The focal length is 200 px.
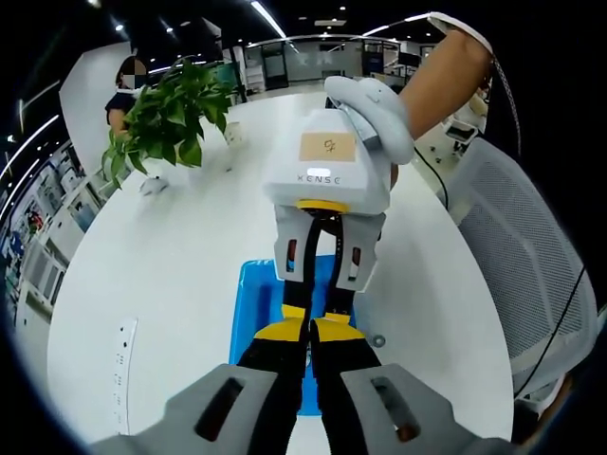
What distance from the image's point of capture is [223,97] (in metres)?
0.366

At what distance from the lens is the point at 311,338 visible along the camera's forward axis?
107 mm

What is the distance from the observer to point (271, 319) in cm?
22.6

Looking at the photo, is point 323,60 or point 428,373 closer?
point 428,373

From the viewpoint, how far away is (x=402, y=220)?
1.046ft

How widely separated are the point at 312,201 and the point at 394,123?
56 millimetres

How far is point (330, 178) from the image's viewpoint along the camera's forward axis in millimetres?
85

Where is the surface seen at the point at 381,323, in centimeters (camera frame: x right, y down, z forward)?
(9.0, 11.4, 20.9)

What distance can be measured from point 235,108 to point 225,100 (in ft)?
3.586

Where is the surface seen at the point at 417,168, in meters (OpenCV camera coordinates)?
(1.113, -0.607, 1.724)

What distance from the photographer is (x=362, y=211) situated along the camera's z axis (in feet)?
0.348

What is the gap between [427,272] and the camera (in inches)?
9.67

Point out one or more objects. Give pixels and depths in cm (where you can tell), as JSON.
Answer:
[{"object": "leafy green potted plant", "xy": [169, 113], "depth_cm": 28.5}, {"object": "white round table", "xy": [181, 257], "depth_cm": 30.9}, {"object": "blue rectangular plastic container", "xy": [251, 301], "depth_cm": 22.4}, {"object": "bare forearm", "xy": [445, 71]}, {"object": "grey mesh chair", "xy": [531, 275]}]

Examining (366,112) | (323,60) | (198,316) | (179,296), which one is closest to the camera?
(366,112)

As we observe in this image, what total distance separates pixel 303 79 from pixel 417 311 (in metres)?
6.510

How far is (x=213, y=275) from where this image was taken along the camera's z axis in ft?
0.918

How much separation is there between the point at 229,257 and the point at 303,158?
0.259 metres

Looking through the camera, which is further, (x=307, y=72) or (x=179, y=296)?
(x=307, y=72)
